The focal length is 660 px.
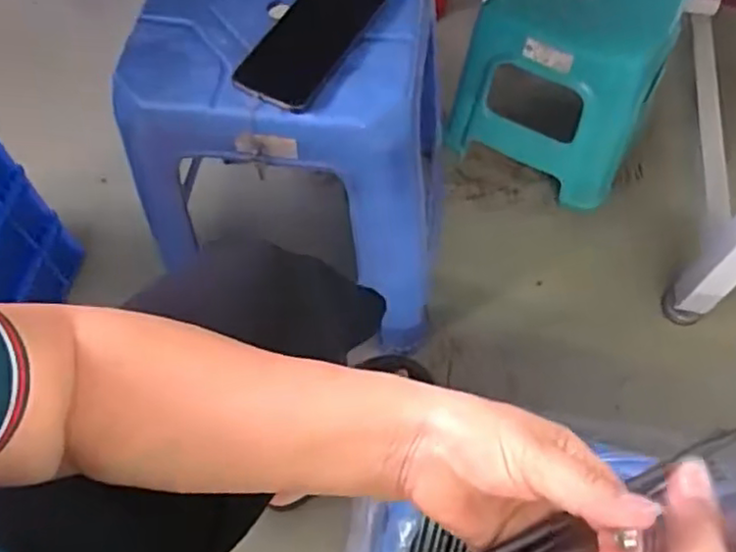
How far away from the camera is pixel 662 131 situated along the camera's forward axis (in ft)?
3.40

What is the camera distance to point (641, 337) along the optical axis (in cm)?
97.9

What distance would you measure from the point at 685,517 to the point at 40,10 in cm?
151.2

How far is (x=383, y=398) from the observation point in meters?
0.35

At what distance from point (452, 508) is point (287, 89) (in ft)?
1.21

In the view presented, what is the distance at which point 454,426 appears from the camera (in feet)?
1.11

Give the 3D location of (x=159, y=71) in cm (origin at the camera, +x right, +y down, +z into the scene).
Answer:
(-19.0, -18.7, 59.0)

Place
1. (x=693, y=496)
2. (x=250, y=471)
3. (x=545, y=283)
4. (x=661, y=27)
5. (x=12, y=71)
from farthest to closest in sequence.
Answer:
(x=12, y=71) > (x=545, y=283) > (x=661, y=27) > (x=250, y=471) > (x=693, y=496)

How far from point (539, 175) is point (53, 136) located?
3.665ft

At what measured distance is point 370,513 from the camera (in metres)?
0.73

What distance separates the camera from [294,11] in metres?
0.61

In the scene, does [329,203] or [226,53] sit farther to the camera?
[329,203]

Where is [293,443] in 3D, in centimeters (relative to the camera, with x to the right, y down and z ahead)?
(-3.8, 8.6, 34.6)

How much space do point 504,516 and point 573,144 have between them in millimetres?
685

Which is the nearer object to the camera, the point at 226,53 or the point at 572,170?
the point at 226,53

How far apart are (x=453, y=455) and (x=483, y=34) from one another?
67.5 centimetres

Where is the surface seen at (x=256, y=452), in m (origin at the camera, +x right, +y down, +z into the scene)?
(-0.057, 0.090, 0.345)

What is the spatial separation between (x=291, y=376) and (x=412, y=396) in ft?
0.22

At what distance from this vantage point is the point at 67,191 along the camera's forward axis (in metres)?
1.04

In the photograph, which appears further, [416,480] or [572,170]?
[572,170]

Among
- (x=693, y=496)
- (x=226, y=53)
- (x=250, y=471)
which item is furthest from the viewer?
(x=226, y=53)

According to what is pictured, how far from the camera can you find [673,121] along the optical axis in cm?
103.8

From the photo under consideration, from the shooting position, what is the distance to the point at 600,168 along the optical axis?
37.00 inches
